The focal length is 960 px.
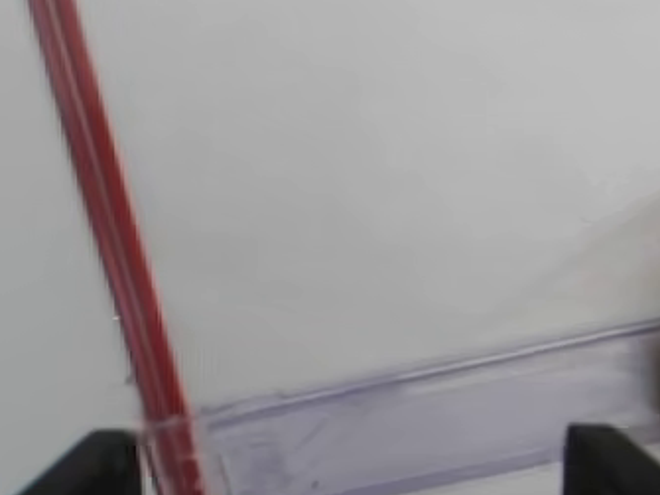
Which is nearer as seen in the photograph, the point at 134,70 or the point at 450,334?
the point at 134,70

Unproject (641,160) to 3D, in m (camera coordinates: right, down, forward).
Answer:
(0.075, -0.021, 0.232)

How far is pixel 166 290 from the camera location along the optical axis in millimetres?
239

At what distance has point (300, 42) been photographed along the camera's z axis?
0.731ft

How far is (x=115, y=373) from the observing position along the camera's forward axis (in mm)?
246

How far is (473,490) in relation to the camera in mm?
257

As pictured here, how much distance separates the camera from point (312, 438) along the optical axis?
252mm

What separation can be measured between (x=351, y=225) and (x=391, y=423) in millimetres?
55

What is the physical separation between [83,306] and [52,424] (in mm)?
34

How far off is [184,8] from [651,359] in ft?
0.474

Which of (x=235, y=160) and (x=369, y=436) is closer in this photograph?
(x=235, y=160)

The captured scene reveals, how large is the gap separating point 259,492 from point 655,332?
0.111 m

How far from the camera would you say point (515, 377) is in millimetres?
248

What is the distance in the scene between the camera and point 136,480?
11.9 centimetres

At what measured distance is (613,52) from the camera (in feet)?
0.736

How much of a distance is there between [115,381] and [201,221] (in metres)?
0.048

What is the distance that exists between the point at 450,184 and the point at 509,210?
0.63 inches

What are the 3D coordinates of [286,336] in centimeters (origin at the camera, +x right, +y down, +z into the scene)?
(-1.1, 2.2, 24.4)

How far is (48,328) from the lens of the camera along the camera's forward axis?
0.242 meters

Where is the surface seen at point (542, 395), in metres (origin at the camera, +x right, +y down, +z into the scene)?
(0.055, 0.039, 0.250)
